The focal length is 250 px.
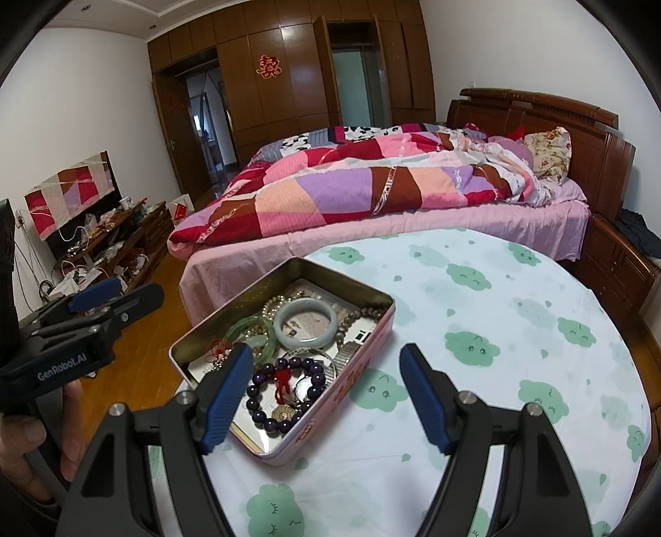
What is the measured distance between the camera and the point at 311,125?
2738 mm

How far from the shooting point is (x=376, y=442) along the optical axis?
0.600 feet

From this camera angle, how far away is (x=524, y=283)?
0.281m

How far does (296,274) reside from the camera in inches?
13.60

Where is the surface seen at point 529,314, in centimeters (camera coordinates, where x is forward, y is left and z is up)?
(24.2, -26.4, -4.2)

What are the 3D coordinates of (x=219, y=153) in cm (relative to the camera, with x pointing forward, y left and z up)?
(415.2, 198.0, 247.1)

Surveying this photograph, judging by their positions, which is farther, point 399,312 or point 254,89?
point 254,89

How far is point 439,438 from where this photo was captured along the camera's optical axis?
6.5 centimetres

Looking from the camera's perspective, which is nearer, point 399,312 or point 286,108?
point 399,312

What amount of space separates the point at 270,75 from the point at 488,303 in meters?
3.307

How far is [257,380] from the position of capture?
230mm

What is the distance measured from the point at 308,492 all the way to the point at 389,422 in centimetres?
9.4

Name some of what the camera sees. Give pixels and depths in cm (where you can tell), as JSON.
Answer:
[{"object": "pink metal tin", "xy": [351, 371], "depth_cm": 21.2}, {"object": "pale jade bangle", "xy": [305, 324]}, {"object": "cluttered low wooden cabinet", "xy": [115, 247], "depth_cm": 134.2}, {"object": "patchwork quilt", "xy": [372, 181], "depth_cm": 80.9}, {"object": "green bangle", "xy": [256, 340]}, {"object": "dark purple bead bracelet", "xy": [285, 388]}]

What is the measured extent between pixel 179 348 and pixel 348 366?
0.172 meters

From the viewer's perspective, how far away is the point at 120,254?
136.6cm

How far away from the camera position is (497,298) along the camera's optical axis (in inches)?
10.85

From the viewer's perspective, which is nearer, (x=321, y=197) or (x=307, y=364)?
(x=307, y=364)

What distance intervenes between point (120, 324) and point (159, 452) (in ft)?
0.536
